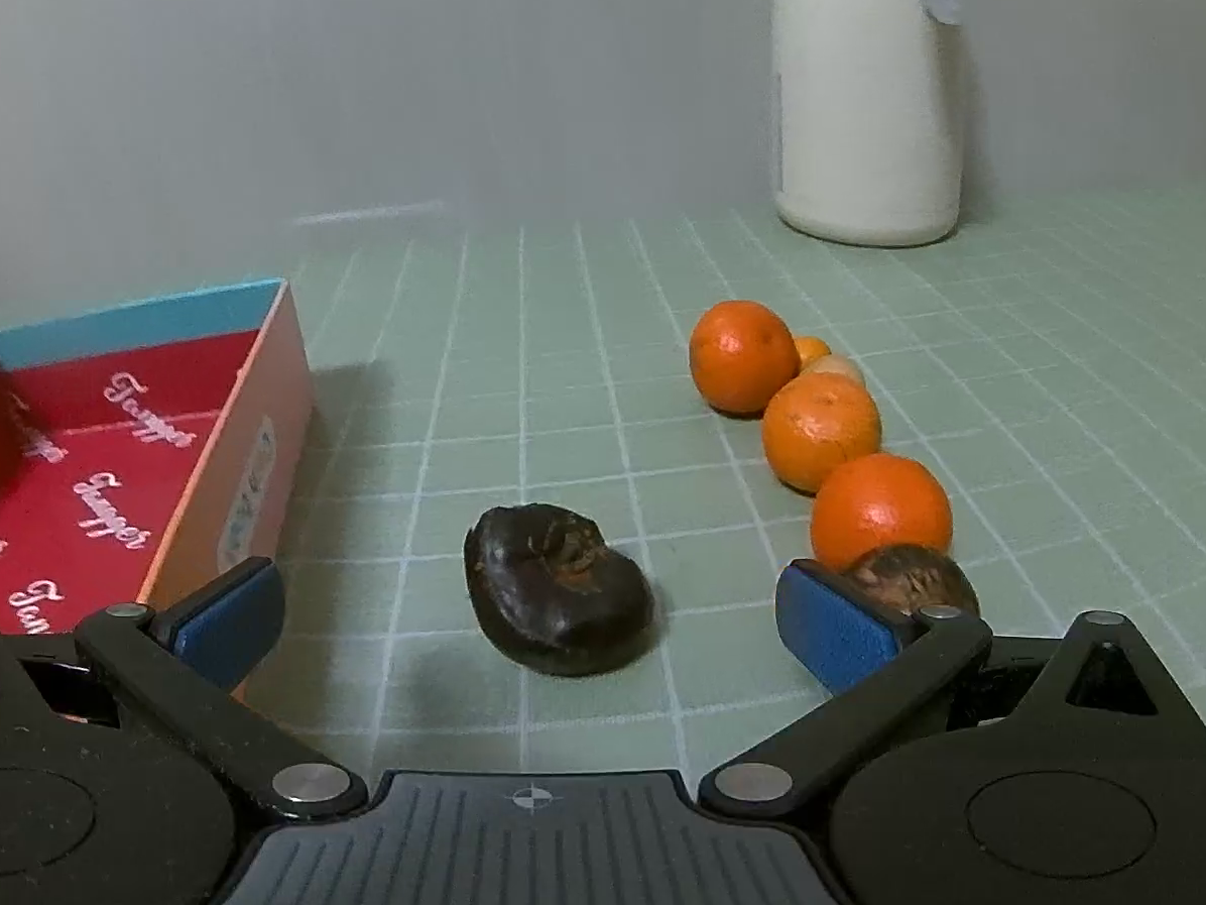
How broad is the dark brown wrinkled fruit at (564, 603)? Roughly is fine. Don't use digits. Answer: Five centimetres
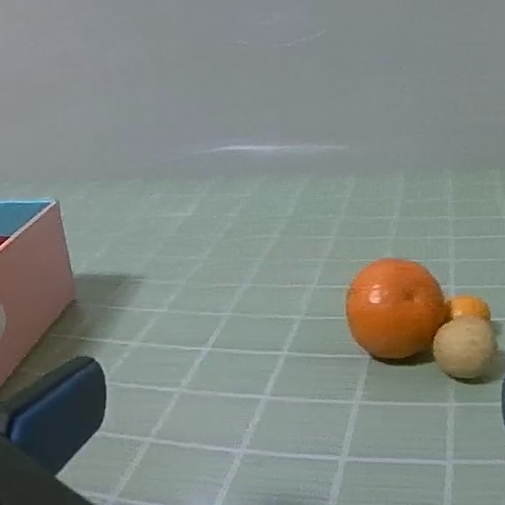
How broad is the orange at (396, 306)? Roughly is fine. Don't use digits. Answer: Four centimetres
